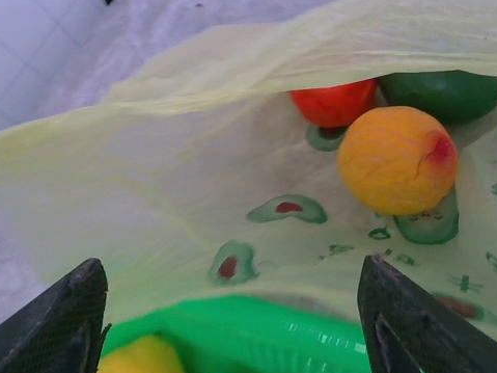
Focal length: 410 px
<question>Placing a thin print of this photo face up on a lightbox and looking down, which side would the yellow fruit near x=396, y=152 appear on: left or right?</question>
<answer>Right.</answer>
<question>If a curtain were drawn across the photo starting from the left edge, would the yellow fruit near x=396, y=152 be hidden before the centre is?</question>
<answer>No.</answer>
